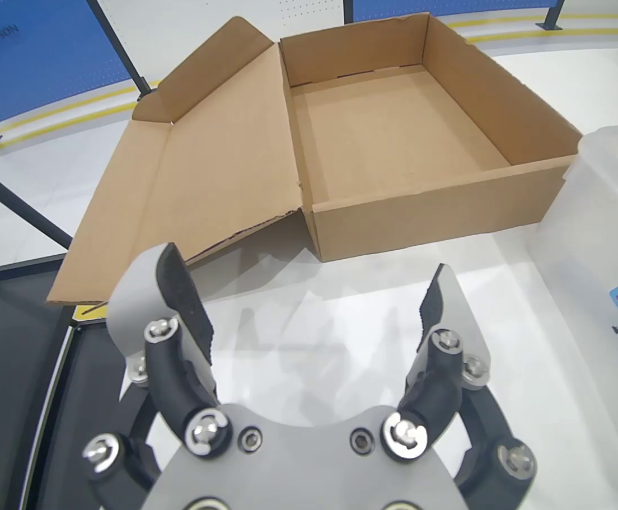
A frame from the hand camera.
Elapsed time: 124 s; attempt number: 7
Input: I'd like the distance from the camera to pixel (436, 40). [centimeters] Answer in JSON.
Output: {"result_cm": 34}
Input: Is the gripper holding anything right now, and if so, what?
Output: Nothing, it's empty
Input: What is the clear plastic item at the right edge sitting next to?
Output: It is next to the open cardboard box.
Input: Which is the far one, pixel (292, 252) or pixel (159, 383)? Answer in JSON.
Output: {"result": "pixel (292, 252)"}
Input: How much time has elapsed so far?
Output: The elapsed time is 124 seconds.
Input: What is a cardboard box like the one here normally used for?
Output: Packing, storing or shipping things
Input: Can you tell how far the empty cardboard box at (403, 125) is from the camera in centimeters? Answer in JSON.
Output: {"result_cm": 32}
